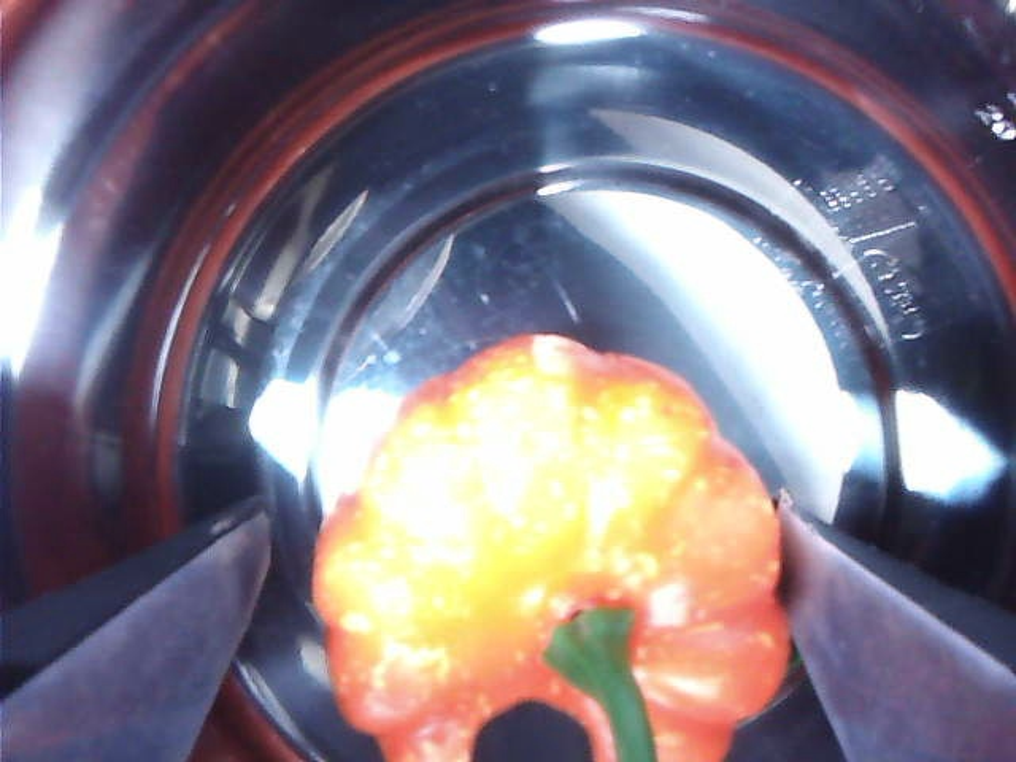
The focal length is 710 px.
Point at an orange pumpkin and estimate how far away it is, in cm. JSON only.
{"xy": [542, 540], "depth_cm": 9.8}
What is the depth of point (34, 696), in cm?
6.2
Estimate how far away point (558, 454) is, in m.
0.10
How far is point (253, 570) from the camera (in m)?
0.11
